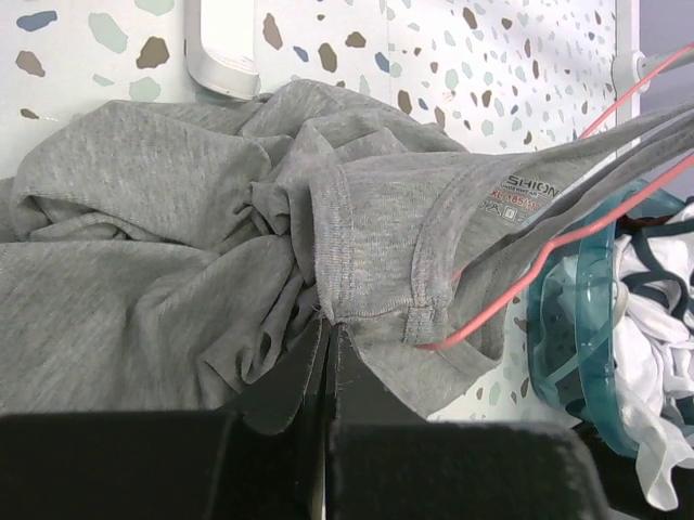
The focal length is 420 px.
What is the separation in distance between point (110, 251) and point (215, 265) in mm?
43

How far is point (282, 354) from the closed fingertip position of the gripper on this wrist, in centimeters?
5.7

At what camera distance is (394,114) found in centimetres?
27.7

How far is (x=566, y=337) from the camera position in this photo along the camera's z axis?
38.3 cm

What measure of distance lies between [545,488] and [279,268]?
0.177m

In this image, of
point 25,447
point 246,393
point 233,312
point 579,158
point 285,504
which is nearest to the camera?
point 25,447

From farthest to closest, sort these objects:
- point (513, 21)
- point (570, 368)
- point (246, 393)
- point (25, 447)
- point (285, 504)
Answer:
point (513, 21), point (570, 368), point (246, 393), point (285, 504), point (25, 447)

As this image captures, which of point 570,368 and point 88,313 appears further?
point 570,368

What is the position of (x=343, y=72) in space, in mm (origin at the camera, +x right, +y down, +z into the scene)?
(-7, -129, 284)

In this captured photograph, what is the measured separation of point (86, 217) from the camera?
153mm

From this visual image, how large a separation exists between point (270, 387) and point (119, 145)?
136 millimetres

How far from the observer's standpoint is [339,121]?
245 millimetres

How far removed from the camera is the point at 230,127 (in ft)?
0.724

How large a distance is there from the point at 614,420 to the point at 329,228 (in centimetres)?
30.7

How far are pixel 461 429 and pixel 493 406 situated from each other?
377mm

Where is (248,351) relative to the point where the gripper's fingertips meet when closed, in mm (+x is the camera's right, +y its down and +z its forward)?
(-40, 16, 45)

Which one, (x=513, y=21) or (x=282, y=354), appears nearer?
(x=282, y=354)

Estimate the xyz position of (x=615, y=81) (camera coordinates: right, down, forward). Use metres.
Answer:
(0.357, -0.248, 0.571)

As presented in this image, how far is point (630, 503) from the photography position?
0.404 m

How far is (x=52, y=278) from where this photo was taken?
0.143 m

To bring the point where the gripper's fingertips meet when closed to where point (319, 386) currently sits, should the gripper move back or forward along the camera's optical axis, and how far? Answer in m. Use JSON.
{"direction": "back", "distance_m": 0.057}

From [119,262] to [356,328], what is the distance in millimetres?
94

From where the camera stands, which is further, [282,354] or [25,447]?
[282,354]

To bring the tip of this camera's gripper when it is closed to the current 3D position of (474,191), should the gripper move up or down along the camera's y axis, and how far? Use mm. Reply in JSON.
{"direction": "up", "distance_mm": 52}

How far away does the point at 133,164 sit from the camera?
0.172 m

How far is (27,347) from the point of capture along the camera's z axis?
0.144 meters

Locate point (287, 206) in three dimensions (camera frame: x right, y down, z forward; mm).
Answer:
(-30, -26, 190)
